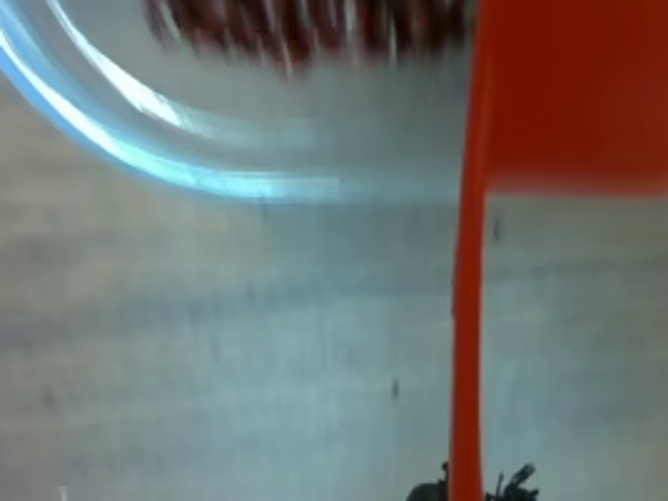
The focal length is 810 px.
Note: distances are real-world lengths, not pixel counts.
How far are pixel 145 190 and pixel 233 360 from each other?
54mm

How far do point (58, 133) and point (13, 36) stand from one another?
0.089m

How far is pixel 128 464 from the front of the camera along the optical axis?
0.849 ft

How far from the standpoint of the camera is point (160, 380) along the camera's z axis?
24.2 cm

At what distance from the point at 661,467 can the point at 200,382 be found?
140mm

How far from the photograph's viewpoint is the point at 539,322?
0.218 meters

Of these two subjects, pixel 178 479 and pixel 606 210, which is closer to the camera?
pixel 606 210

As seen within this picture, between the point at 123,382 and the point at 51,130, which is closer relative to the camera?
the point at 51,130

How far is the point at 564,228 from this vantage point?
204mm

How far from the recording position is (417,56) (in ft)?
0.506

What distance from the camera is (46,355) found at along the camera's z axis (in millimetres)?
243

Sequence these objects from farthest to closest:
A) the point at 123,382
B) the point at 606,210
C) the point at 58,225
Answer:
1. the point at 123,382
2. the point at 58,225
3. the point at 606,210

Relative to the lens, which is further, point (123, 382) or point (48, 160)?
point (123, 382)

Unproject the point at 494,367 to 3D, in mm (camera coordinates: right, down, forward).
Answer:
(46, 33, 227)

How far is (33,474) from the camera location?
265 mm

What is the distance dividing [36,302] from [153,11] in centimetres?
11.6

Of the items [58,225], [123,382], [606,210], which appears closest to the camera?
[606,210]

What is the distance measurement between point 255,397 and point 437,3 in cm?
13.4

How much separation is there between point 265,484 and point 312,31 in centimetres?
15.5

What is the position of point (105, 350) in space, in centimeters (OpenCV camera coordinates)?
(-6.1, 2.7, 24.0)

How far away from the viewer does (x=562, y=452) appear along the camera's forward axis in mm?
238

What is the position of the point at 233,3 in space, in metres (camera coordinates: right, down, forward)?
(-0.017, -0.043, 0.147)

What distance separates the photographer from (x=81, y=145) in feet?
0.696
